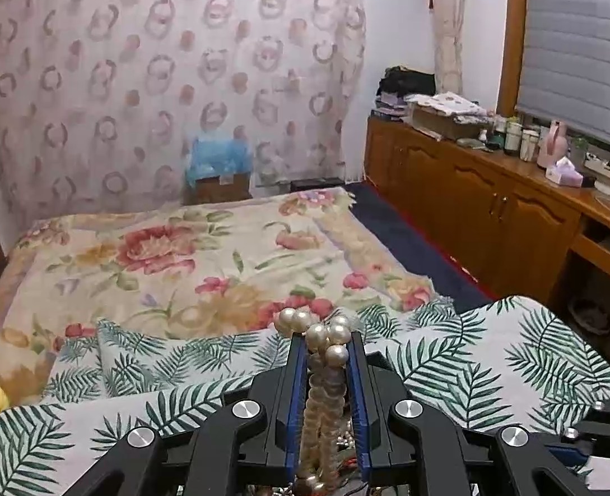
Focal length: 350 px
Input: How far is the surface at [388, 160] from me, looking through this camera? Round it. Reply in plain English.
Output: The range from the camera to the surface at [388, 160] is 2.0 m.
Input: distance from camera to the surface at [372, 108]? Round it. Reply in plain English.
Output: In this image, the depth of the surface at [372, 108] is roughly 2.1 m.
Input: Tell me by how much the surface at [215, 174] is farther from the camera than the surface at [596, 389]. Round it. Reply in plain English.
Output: The depth gap between the surface at [596, 389] and the farther surface at [215, 174] is 1.6 m.
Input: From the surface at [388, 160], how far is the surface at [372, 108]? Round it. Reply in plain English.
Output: Measured in 3D, the distance from the surface at [388, 160] to the surface at [372, 108] is 0.4 m.
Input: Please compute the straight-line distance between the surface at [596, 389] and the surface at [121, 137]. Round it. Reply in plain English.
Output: In the real scene, the surface at [596, 389] and the surface at [121, 137] are separated by 2.1 m, point to point.
